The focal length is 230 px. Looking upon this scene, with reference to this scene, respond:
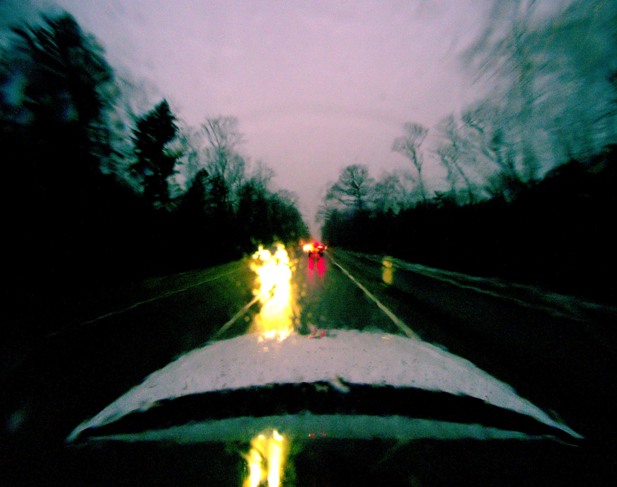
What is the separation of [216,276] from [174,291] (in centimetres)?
329

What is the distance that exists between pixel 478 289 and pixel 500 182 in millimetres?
13883

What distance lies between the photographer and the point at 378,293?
24.4 ft

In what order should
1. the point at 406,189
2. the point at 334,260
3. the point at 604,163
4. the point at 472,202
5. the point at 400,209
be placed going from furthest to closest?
the point at 472,202 > the point at 400,209 > the point at 406,189 > the point at 334,260 > the point at 604,163

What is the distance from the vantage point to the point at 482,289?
796 centimetres

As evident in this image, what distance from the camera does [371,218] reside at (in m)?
44.3

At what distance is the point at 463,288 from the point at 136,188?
724 inches

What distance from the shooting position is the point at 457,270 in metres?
13.6

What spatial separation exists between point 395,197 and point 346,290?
60.8 ft

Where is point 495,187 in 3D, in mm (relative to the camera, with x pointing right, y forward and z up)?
(14036, 17798, 4152)

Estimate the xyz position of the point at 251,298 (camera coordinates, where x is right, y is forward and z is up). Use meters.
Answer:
(-1.72, 6.46, -1.55)

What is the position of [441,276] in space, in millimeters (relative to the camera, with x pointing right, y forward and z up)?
(5960, 10708, -1581)

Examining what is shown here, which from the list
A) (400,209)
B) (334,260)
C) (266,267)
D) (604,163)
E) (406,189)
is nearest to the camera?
(604,163)

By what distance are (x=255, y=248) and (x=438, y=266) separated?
38176mm

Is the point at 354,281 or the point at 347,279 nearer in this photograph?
the point at 354,281

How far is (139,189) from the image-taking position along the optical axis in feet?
48.1

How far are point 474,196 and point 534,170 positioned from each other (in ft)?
100

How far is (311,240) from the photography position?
85.7 feet

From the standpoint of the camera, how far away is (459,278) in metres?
10.7

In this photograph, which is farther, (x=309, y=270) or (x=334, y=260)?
(x=309, y=270)

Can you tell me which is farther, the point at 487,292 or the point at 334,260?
the point at 334,260

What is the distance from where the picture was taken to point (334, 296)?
6.69 meters

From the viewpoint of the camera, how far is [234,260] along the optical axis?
27.8 metres
